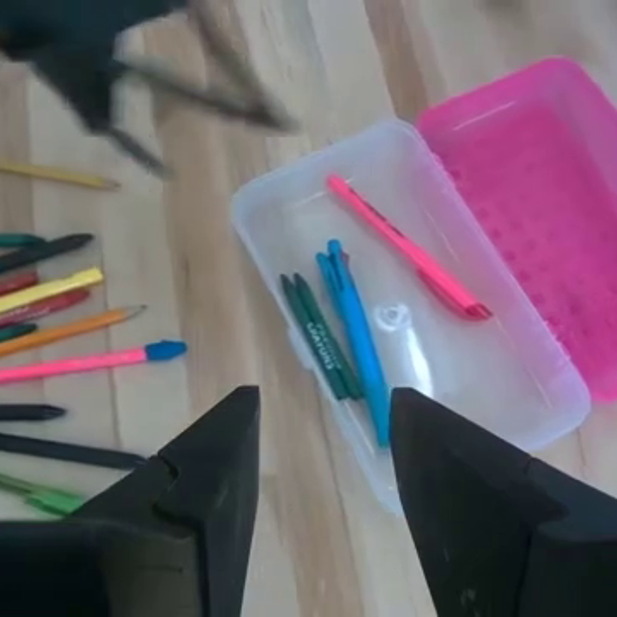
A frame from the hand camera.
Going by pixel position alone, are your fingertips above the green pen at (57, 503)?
Yes
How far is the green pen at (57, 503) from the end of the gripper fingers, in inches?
10.2 in
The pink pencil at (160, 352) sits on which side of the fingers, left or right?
Left
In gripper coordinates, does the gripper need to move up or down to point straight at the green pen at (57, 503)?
Down
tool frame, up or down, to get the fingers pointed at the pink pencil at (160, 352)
Down
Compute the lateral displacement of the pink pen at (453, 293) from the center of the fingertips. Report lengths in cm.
10.0 cm right
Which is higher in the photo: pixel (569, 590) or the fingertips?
The fingertips
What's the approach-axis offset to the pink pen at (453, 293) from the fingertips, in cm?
23.4 cm
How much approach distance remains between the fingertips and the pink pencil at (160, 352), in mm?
215 mm
